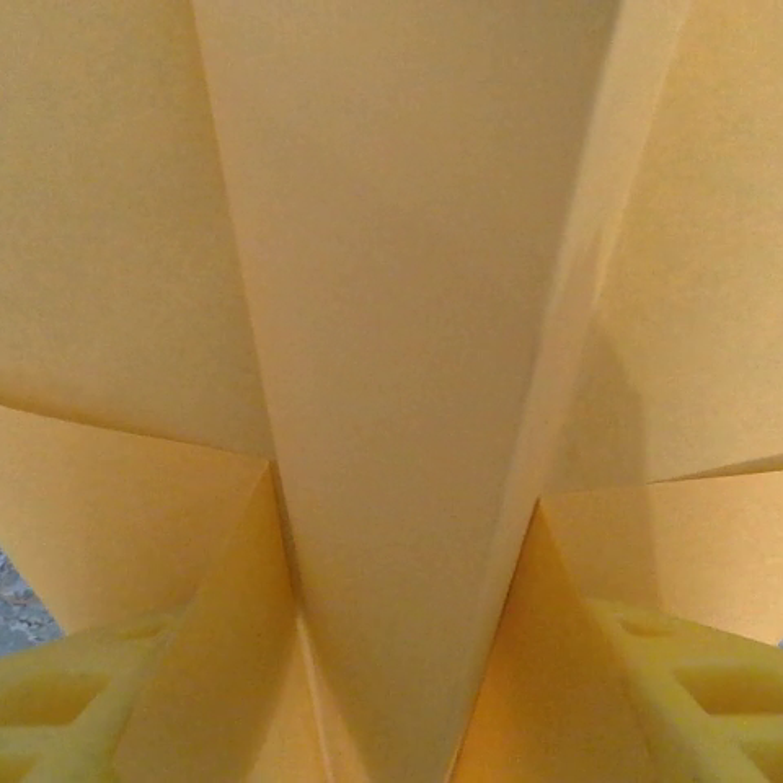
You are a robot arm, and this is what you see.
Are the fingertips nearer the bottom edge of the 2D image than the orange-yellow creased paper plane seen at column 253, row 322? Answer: Yes.
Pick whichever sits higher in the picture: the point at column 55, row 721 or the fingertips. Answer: In the picture, the fingertips appear higher than the point at column 55, row 721.
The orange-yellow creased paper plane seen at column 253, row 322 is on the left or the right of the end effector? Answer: Left, as far as I can tell.
